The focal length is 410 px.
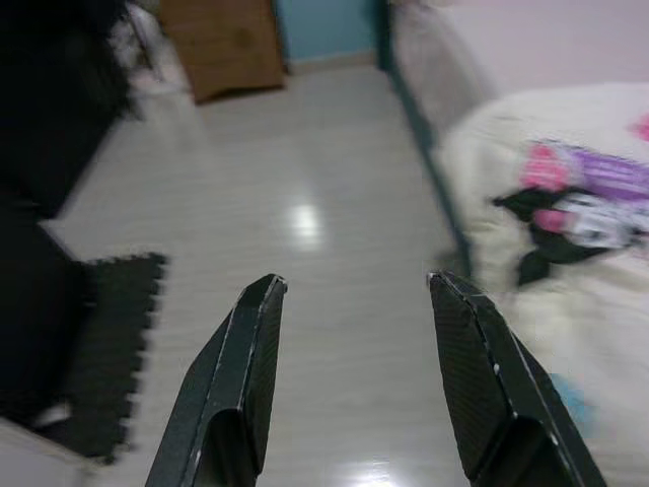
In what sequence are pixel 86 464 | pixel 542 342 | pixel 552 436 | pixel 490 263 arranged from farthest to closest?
pixel 86 464 → pixel 490 263 → pixel 542 342 → pixel 552 436

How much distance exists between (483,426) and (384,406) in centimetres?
84.4

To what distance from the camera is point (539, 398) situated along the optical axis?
69mm

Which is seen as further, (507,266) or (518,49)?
(518,49)

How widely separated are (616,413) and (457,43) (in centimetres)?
81.5

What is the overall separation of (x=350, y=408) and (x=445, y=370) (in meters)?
0.829

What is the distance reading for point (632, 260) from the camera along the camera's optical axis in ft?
1.628

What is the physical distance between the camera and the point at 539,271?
554 mm

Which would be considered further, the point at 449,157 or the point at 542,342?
the point at 449,157

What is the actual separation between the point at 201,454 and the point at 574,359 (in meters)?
0.526

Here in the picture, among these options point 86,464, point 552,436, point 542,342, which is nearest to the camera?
point 552,436

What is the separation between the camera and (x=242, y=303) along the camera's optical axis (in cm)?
8.8

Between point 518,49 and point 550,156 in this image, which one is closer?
point 550,156

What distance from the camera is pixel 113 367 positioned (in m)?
0.970

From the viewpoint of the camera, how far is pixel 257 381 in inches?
2.96

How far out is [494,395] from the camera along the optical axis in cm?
7.2

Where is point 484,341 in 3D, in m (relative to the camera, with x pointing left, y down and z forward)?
(-0.029, 0.018, 0.078)

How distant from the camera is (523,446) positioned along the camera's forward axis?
68mm

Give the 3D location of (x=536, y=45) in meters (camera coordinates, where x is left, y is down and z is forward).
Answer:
(-0.443, -0.433, 0.883)

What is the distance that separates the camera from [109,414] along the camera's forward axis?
2.944 feet

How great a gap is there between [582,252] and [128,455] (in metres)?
0.901

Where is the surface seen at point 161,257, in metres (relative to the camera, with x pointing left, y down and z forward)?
(0.486, 0.030, 1.194)

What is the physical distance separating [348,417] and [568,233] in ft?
1.823
